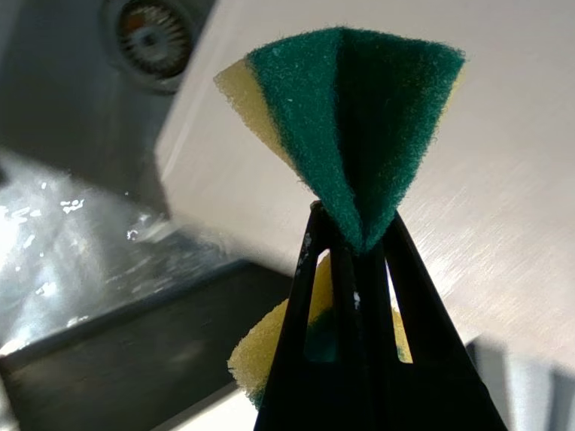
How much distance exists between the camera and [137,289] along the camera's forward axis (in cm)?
51.0

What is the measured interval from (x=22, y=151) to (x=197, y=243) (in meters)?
0.20

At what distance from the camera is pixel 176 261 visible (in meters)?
0.54

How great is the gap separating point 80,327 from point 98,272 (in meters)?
0.06

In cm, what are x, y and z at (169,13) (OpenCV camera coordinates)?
(-13.1, -22.5, 56.0)

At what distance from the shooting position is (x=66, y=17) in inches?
19.22

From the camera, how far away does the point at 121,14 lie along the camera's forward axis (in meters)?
0.52

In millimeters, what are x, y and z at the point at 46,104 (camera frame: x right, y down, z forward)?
(-228, -105, 476)

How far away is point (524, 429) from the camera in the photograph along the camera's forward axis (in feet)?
2.03

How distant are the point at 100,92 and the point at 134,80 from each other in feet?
0.13

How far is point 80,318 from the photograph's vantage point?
475 mm

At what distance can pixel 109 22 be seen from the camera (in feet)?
1.69

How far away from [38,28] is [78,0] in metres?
0.05

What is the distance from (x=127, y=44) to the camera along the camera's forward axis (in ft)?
1.73

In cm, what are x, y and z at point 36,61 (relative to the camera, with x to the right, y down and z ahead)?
(-23.5, -14.4, 47.2)

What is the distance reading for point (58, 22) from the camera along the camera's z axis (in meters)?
0.48
